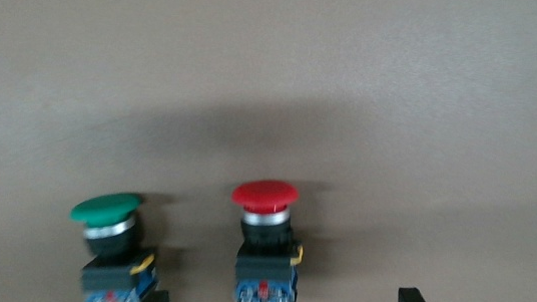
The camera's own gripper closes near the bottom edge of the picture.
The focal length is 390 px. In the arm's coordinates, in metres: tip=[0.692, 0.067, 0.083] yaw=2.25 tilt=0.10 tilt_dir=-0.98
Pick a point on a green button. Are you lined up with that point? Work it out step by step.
Green button: at (103, 211)
Where the gripper would land: (301, 245)
Offset right in the picture ~ -0.114 m
Offset up in the picture ~ 0.023 m
Picture right, in the arm's axes = (cos(yaw), sin(yaw)) = (cos(2.25), sin(2.25)) = (-0.628, 0.778)
Picture up, in the arm's axes = (-sin(yaw), cos(yaw)) = (-0.778, -0.628)
Move = offset right * picture right + offset up * picture up = -0.114 * (-0.628, 0.778) + 0.023 * (-0.778, -0.628) = (0.054, -0.103) m
New position = tip + move = (0.692, 0.067) + (0.054, -0.103) = (0.746, -0.036) m
Length of the move = sqrt(0.054**2 + (-0.103)**2) = 0.116 m
Lined up (within 0.02 m)? 0.116 >= 0.02, so no
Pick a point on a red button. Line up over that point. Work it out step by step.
Red button: at (263, 196)
Where the gripper would land: (301, 245)
Offset right in the picture ~ -0.020 m
Offset up in the picture ~ 0.031 m
Picture right, in the arm's axes = (cos(yaw), sin(yaw)) = (cos(2.25), sin(2.25)) = (-0.628, 0.778)
Picture up, in the arm's axes = (-sin(yaw), cos(yaw)) = (-0.778, -0.628)
Move = offset right * picture right + offset up * picture up = -0.020 * (-0.628, 0.778) + 0.031 * (-0.778, -0.628) = (-0.012, -0.035) m
New position = tip + move = (0.692, 0.067) + (-0.012, -0.035) = (0.680, 0.032) m
Length of the move = sqrt((-0.012)**2 + (-0.035)**2) = 0.037 m
Lined up already (within 0.02 m)? 0.037 >= 0.02, so no
